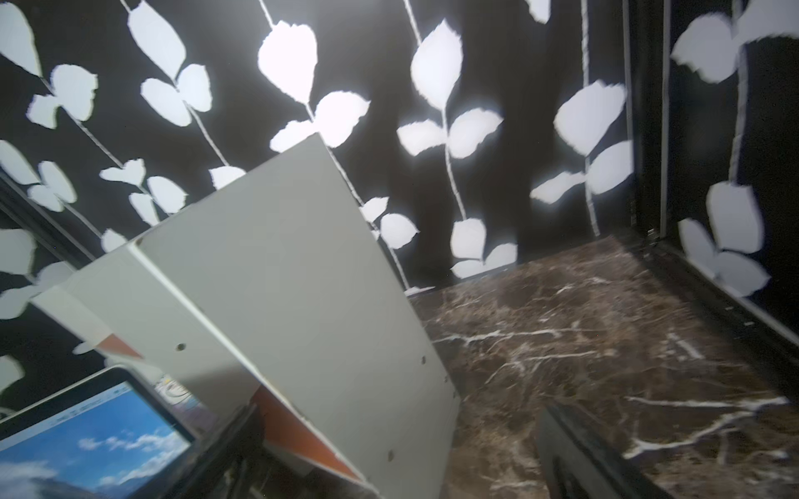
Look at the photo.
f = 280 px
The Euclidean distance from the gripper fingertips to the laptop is 26.8 cm.
